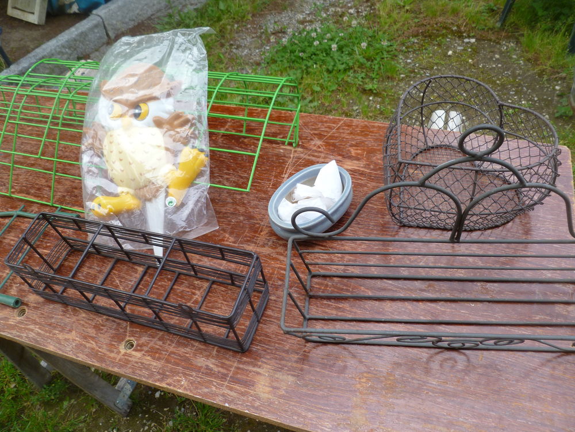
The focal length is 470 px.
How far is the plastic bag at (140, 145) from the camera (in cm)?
77.8
